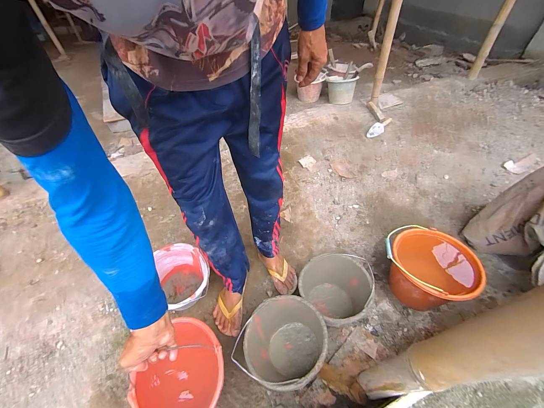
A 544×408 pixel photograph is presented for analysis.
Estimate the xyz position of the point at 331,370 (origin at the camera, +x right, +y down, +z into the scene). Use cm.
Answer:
(17.0, 47.5, 69.3)

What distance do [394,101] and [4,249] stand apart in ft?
8.606

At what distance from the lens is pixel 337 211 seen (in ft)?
4.117

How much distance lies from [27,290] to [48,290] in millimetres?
92

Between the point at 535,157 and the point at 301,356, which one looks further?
the point at 535,157

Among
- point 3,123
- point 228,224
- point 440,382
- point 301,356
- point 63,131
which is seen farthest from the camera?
point 301,356

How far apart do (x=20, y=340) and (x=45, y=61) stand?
1.171 metres

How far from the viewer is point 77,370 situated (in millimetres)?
786

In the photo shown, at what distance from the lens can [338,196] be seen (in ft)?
4.368

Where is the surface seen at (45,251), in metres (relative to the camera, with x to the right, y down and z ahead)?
(-1.049, 0.221, 1.127)

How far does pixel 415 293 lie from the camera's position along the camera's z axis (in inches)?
32.59

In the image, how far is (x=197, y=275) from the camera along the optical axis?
1.011 m

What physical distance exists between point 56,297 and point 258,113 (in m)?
1.118

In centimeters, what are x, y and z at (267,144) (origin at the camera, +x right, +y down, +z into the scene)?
(-1.1, -14.6, 60.0)

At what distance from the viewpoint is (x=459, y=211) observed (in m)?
1.221

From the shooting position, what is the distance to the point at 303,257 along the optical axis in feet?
3.506

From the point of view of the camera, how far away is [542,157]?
1.460 metres

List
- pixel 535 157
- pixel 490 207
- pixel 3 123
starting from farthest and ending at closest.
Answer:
pixel 535 157 > pixel 490 207 > pixel 3 123

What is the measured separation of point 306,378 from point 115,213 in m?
0.616

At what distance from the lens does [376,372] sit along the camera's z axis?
1.674 ft

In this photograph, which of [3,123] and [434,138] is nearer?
[3,123]

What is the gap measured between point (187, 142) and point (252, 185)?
240 mm

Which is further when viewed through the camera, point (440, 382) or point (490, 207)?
point (490, 207)
